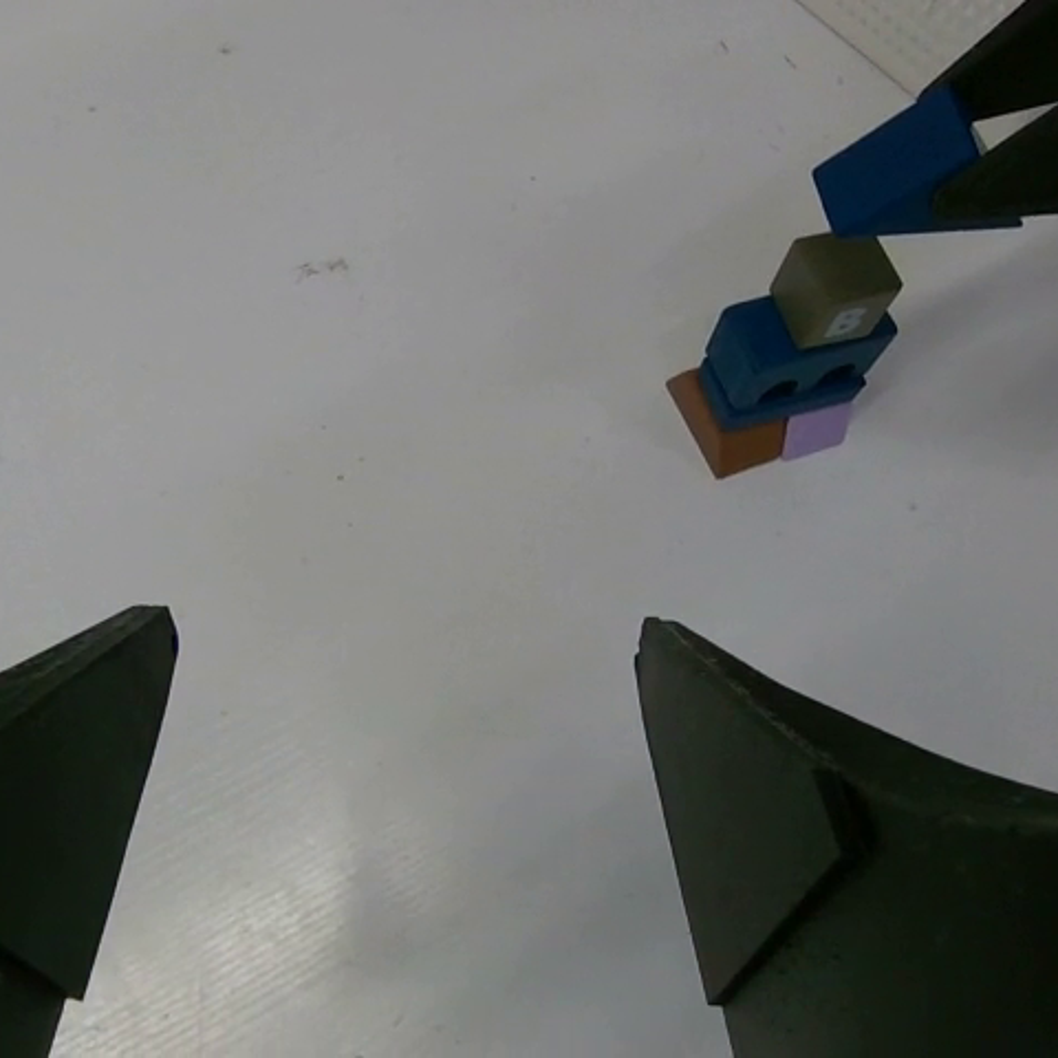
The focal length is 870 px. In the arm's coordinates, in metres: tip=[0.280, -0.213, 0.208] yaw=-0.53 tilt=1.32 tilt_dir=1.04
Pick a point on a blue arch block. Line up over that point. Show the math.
Blue arch block: pixel (878, 186)
Where the gripper would land: (423, 801)
Error right in the picture ≈ 0.134 m
Error up in the picture ≈ 0.153 m
Picture right, in the arm's axes = (cos(yaw), sin(yaw)) = (cos(-0.53), sin(-0.53)) = (0.863, -0.506)
Picture up, in the arm's axes = (-sin(yaw), cos(yaw)) = (0.506, 0.863)
Move = error right × picture right + error up × picture up = 0.134 × (0.863, -0.506) + 0.153 × (0.506, 0.863) = (0.193, 0.064) m
New position = tip + move = (0.280, -0.213) + (0.193, 0.064) = (0.473, -0.149) m
Distance to move = √(0.193² + 0.064²) = 0.203 m
Lined up already (within 0.02 m)? 0.203 ≥ 0.02, so no
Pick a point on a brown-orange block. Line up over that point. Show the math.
Brown-orange block: pixel (730, 450)
Where the gripper would land: (423, 801)
Error right in the picture ≈ 0.128 m
Error up in the picture ≈ 0.140 m
Picture right, in the arm's axes = (cos(yaw), sin(yaw)) = (cos(-0.53), sin(-0.53)) = (0.863, -0.506)
Picture up, in the arm's axes = (-sin(yaw), cos(yaw)) = (0.506, 0.863)
Move = error right × picture right + error up × picture up = 0.128 × (0.863, -0.506) + 0.140 × (0.506, 0.863) = (0.181, 0.056) m
New position = tip + move = (0.280, -0.213) + (0.181, 0.056) = (0.461, -0.157) m
Distance to move = √(0.181² + 0.056²) = 0.189 m
Lined up already (within 0.02 m)? 0.189 ≥ 0.02, so no
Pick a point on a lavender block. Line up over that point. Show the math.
Lavender block: pixel (814, 430)
Where the gripper would land: (423, 801)
Error right in the picture ≈ 0.165 m
Error up in the picture ≈ 0.150 m
Picture right, in the arm's axes = (cos(yaw), sin(yaw)) = (cos(-0.53), sin(-0.53)) = (0.863, -0.506)
Picture up, in the arm's axes = (-sin(yaw), cos(yaw)) = (0.506, 0.863)
Move = error right × picture right + error up × picture up = 0.165 × (0.863, -0.506) + 0.150 × (0.506, 0.863) = (0.218, 0.046) m
New position = tip + move = (0.280, -0.213) + (0.218, 0.046) = (0.498, -0.167) m
Distance to move = √(0.218² + 0.046²) = 0.223 m
Lined up already (within 0.02 m)? 0.223 ≥ 0.02, so no
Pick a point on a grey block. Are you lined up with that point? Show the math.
Grey block: pixel (838, 285)
Where the gripper would land: (423, 801)
Error right in the picture ≈ 0.142 m
Error up in the picture ≈ 0.155 m
Picture right, in the arm's axes = (cos(yaw), sin(yaw)) = (cos(-0.53), sin(-0.53)) = (0.863, -0.506)
Picture up, in the arm's axes = (-sin(yaw), cos(yaw)) = (0.506, 0.863)
Move = error right × picture right + error up × picture up = 0.142 × (0.863, -0.506) + 0.155 × (0.506, 0.863) = (0.201, 0.062) m
New position = tip + move = (0.280, -0.213) + (0.201, 0.062) = (0.481, -0.151) m
Distance to move = √(0.201² + 0.062²) = 0.210 m
Lined up (within 0.02 m)? 0.210 ≥ 0.02, so no
